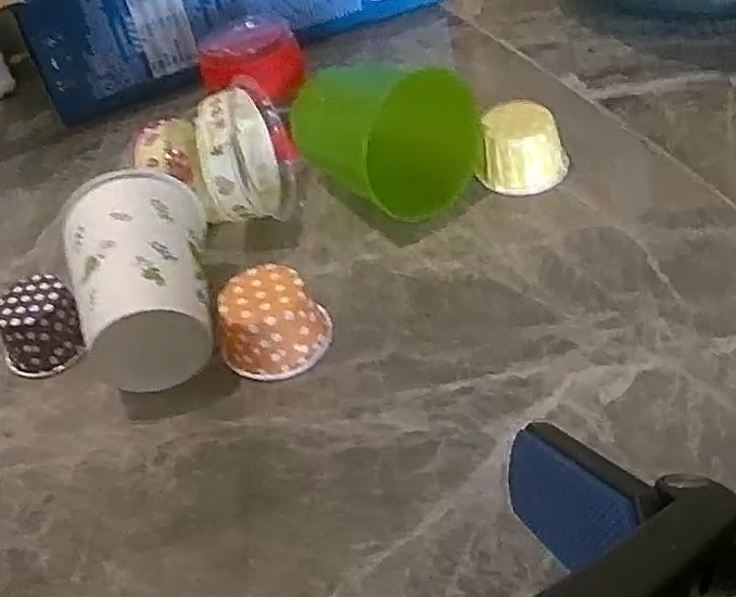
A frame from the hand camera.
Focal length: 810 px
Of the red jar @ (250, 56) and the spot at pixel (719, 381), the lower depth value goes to the spot at pixel (719, 381).
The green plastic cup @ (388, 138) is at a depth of 0.374 meters.
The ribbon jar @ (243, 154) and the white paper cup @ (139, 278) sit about 0.096 meters from each other.
